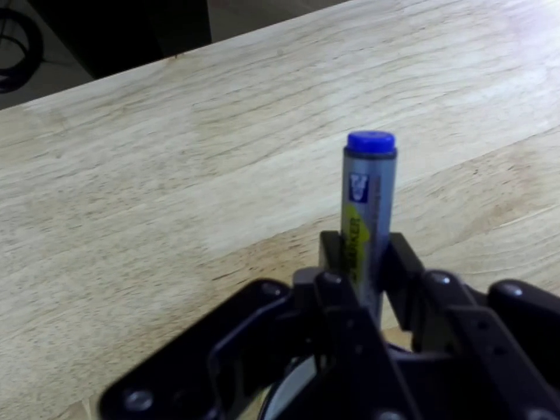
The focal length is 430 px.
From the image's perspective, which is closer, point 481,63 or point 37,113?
point 37,113

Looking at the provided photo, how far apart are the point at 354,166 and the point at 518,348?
7.9 cm

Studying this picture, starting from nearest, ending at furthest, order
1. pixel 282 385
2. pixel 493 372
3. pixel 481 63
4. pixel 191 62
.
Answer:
pixel 493 372 → pixel 282 385 → pixel 191 62 → pixel 481 63

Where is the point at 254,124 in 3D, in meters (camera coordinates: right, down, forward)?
(-0.018, -0.059, 0.294)

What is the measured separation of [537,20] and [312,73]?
0.181 metres

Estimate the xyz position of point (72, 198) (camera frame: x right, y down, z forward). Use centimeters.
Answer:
(-13.4, -0.7, 27.8)

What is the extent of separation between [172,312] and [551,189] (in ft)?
0.929

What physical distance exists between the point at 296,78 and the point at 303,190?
7.9 cm

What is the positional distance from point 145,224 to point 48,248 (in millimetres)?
61

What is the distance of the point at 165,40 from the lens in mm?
636

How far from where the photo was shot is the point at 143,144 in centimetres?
28.5

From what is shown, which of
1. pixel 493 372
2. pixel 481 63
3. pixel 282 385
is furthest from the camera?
pixel 481 63

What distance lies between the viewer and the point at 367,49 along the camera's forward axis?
12.11 inches

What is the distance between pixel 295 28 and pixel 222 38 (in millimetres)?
806

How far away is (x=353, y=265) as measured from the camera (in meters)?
0.160

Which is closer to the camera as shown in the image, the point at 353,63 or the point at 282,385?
the point at 282,385

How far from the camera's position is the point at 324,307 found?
108mm

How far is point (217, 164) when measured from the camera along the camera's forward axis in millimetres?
289

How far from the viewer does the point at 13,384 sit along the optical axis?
0.865 feet

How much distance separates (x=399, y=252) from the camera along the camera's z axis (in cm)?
14.9

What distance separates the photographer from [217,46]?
0.974 feet

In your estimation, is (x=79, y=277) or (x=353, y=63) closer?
(x=79, y=277)

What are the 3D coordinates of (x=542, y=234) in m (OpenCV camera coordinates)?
(0.191, 0.018, 0.308)
